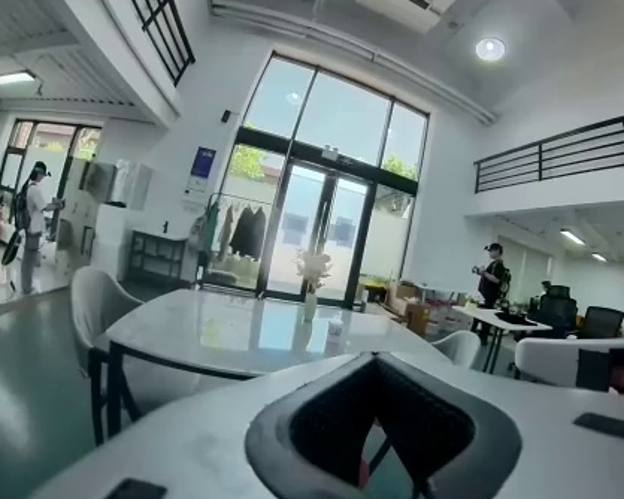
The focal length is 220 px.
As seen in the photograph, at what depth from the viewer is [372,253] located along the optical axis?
399.3cm

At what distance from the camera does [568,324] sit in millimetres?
1467

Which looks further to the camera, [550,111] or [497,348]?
[550,111]

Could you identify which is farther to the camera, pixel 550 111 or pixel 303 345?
pixel 550 111

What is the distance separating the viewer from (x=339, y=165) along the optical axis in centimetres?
377.9

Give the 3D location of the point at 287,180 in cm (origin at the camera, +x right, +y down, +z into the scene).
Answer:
(-43.0, -113.6, 370.6)

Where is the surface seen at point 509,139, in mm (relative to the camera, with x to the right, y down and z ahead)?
(3685, -2178, 2992)

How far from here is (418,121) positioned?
4.04 metres

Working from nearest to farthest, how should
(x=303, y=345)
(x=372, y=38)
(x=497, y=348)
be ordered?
(x=303, y=345), (x=497, y=348), (x=372, y=38)

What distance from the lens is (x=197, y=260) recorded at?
3305 millimetres

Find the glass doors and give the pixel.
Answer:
[323,229]

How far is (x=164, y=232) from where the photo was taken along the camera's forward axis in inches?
125.82

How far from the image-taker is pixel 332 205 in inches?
151.09

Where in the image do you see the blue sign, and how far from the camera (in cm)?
(202, 168), 325.1 cm

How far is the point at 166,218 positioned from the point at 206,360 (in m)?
3.32

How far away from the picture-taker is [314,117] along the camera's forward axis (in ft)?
12.19

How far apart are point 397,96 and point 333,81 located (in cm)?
132.5

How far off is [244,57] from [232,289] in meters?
3.85

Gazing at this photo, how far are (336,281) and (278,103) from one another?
3.27m
